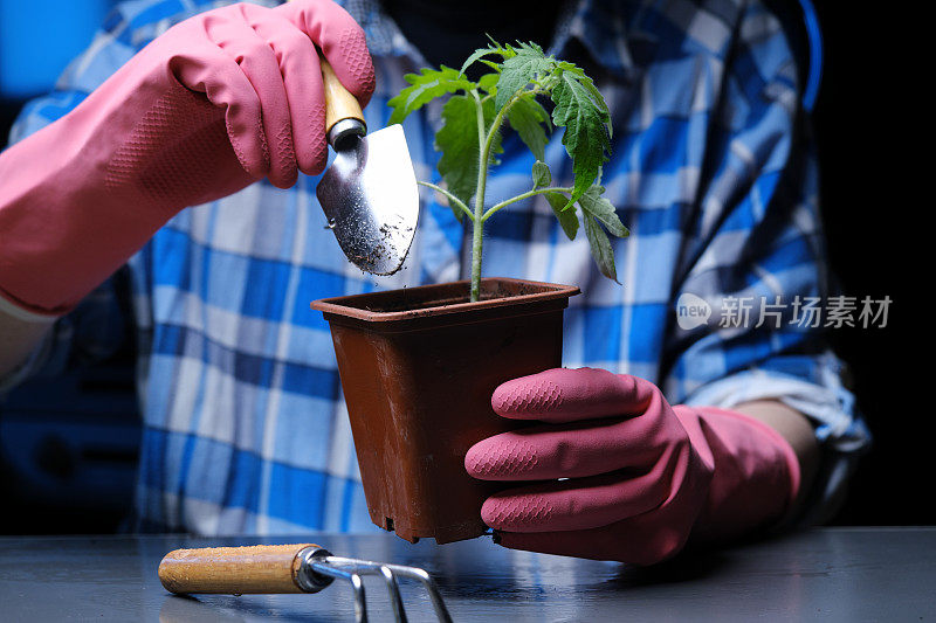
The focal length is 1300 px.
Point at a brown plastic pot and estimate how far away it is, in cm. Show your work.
Location: (435, 390)
Edge pixels: (386, 528), (482, 281)
Apparent size = sqrt((482 - 386)**2 + (528 - 281)**2) = 265 px
Real size ~ 11.5 cm
Distance from the camera = focal length * real size / apparent size = 1300 * 11.5 / 265 = 56.4 cm
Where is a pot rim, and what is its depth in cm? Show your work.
Location: (441, 307)
Edge pixels: (312, 307), (579, 289)
Apparent size = sqrt((579 - 312)**2 + (307 - 289)**2) = 268 px
Real size ~ 11.6 cm
Distance from the camera = focal length * real size / apparent size = 1300 * 11.6 / 268 = 56.3 cm
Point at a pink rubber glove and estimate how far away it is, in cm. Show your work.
Location: (626, 469)
Edge pixels: (465, 457), (797, 480)
Apparent size = sqrt((797 - 465)**2 + (480 - 457)**2) = 333 px
Real size ~ 15.3 cm
Distance from the camera = focal length * real size / apparent size = 1300 * 15.3 / 333 = 59.7 cm
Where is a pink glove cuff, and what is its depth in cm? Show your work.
Location: (742, 472)
Edge pixels: (724, 409), (757, 527)
Apparent size = sqrt((757 - 724)**2 + (527 - 409)**2) = 123 px
Real size ~ 6.7 cm
Distance from the camera = focal length * real size / apparent size = 1300 * 6.7 / 123 = 70.8 cm
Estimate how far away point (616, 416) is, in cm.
60.7
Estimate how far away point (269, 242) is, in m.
0.887
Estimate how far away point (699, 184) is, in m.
0.889
